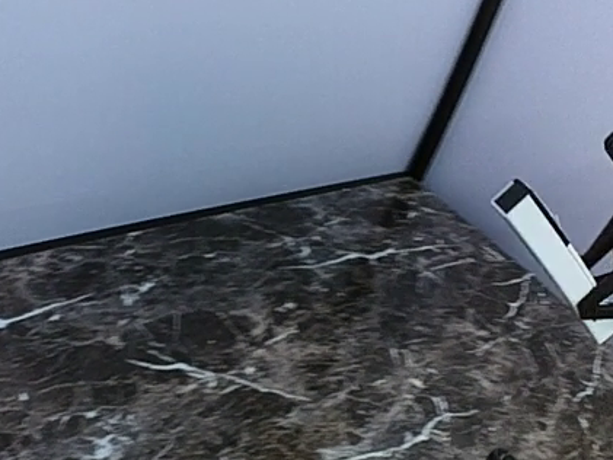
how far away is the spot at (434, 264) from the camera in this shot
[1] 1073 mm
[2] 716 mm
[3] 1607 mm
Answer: [2] 716 mm
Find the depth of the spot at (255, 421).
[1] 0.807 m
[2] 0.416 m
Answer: [2] 0.416 m
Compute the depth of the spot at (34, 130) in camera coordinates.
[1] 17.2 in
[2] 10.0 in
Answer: [1] 17.2 in
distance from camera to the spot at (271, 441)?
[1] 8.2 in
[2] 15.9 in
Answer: [2] 15.9 in
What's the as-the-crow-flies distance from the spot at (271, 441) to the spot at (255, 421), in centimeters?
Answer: 2.4 cm.
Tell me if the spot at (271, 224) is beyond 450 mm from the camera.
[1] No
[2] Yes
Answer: [2] Yes
